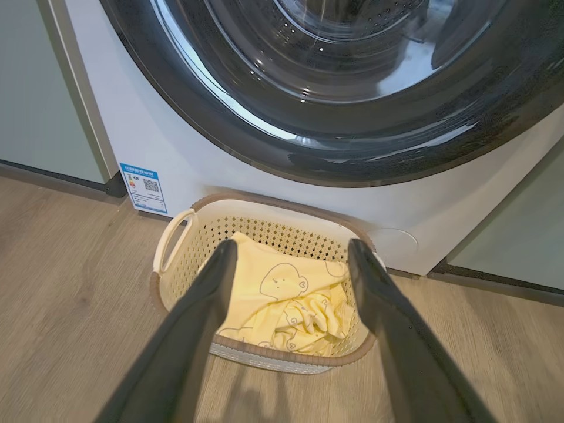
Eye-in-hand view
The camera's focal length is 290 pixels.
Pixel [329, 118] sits 0.330 m from the camera.
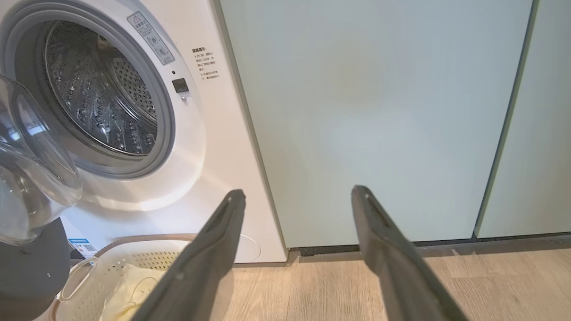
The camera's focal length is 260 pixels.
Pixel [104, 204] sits 0.619 m from the camera.
